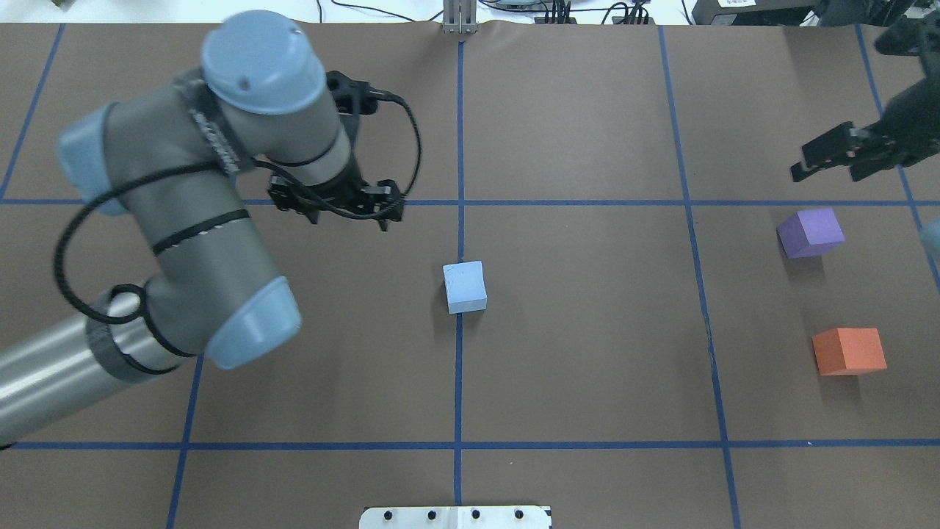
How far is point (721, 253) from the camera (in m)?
0.868
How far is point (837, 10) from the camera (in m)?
1.146
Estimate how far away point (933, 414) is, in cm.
78.7
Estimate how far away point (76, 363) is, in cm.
39.1
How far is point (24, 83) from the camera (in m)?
0.977
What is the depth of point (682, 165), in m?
0.932
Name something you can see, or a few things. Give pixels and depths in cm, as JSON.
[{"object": "aluminium frame post", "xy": [459, 17], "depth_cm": 98.9}, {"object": "purple foam block", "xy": [808, 232], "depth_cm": 82.2}]
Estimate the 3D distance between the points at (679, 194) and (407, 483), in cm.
65.5
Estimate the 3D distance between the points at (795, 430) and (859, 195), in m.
0.448
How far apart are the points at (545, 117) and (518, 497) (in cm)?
65.6
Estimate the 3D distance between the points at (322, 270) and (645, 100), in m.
0.679
